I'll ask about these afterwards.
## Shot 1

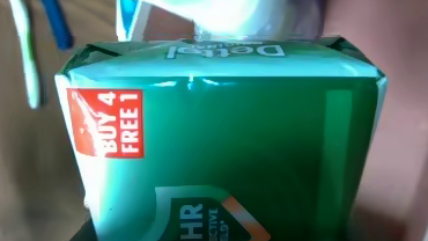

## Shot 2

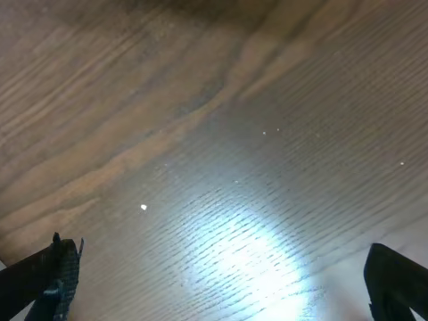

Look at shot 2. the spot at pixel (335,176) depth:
9 inches
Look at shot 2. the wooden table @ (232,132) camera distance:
9 inches
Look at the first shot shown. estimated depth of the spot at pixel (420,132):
10 inches
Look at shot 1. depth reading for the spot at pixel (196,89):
2 inches
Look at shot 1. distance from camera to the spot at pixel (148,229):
3 inches
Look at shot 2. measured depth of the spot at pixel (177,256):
10 inches
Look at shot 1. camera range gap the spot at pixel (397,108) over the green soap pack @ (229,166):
7 inches
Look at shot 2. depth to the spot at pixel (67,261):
4 inches
